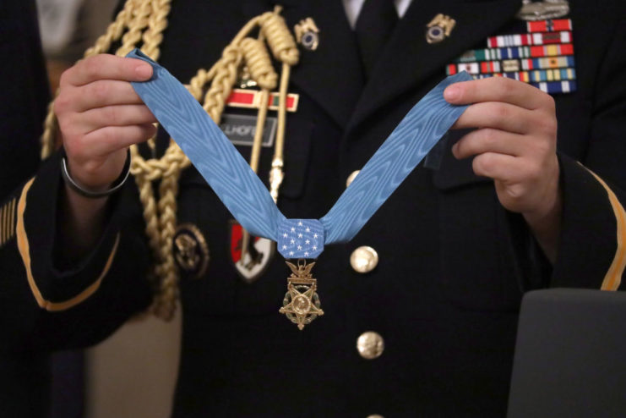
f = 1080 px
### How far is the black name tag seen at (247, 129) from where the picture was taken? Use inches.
I'd estimate 44.6 inches.

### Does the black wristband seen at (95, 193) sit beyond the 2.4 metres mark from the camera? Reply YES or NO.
NO

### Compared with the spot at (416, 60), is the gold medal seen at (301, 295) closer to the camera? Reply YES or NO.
YES

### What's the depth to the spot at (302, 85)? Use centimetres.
It's about 112.6 centimetres away.

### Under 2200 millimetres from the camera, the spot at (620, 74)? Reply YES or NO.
YES

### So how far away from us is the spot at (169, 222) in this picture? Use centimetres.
Somewhere near 112.3 centimetres.

